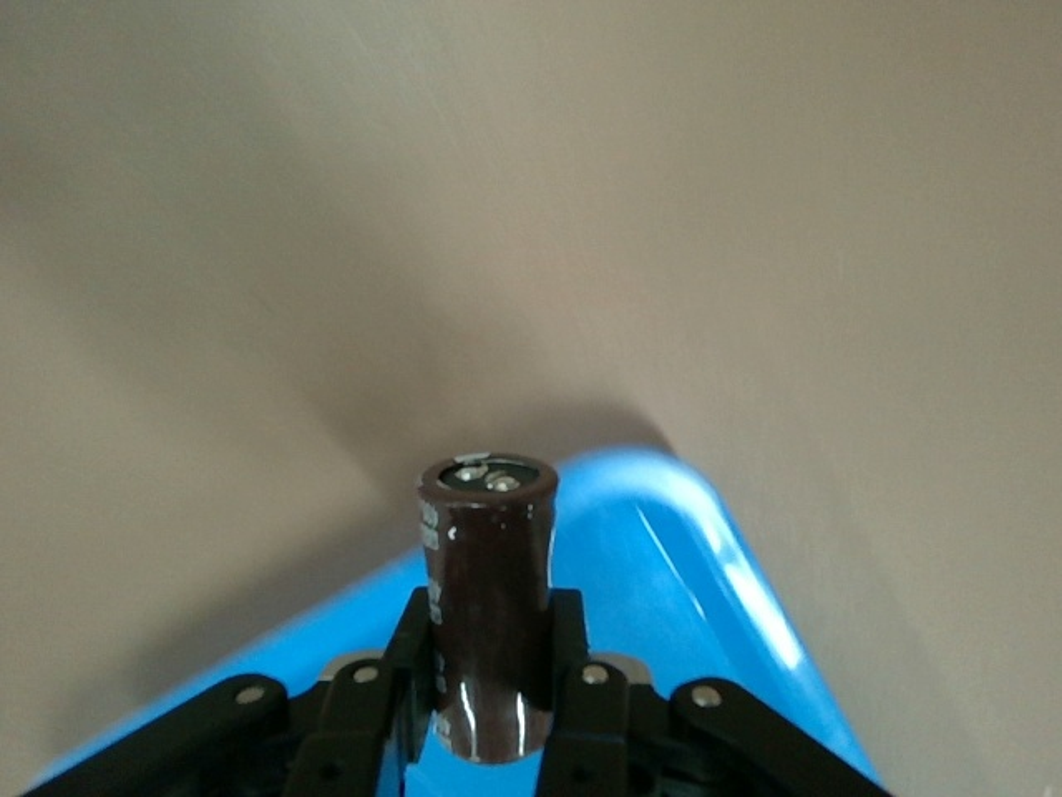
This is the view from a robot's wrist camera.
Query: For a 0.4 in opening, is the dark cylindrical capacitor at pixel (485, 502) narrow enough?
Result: No
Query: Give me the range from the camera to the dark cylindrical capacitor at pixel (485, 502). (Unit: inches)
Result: The dark cylindrical capacitor at pixel (485, 502) sits about 5.0 in away.
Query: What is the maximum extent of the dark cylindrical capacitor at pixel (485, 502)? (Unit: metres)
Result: 0.068 m or so.
